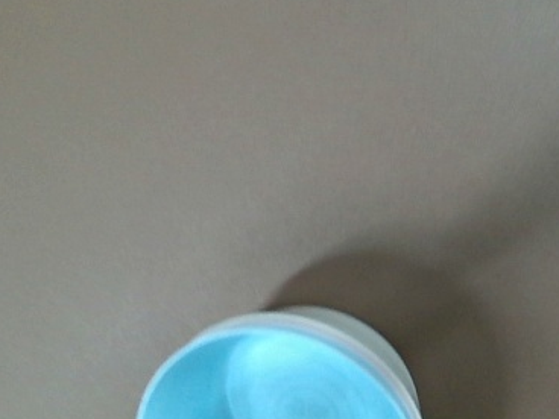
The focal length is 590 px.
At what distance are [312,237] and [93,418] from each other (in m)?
0.158

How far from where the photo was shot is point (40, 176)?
0.307 metres

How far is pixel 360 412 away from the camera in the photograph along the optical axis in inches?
9.72

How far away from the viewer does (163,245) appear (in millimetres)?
291

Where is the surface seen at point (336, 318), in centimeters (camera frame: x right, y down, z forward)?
(2.5, 4.8, 25.7)

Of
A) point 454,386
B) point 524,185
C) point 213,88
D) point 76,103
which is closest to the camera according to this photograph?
point 524,185

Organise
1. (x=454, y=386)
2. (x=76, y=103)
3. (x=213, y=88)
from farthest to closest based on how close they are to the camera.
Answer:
(x=76, y=103), (x=213, y=88), (x=454, y=386)

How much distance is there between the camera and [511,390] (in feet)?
0.798

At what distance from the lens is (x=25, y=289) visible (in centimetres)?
32.1

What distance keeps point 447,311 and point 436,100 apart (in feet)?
0.297

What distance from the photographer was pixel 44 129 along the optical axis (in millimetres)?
302

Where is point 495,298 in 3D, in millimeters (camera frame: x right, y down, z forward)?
(93, 38, 241)

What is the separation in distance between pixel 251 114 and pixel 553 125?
0.422 feet

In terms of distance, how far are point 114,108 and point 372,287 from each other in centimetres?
14.5

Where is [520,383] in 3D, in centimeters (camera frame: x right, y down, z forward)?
(10.6, 7.6, 24.2)

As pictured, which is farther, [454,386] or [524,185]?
[454,386]

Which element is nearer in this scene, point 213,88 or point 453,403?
point 453,403

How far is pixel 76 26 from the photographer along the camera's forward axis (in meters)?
0.289

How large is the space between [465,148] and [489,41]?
0.139 feet

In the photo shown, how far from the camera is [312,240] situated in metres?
0.267

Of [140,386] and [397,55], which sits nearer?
[397,55]

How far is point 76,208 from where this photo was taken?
0.303 metres

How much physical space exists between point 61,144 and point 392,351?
0.605 feet
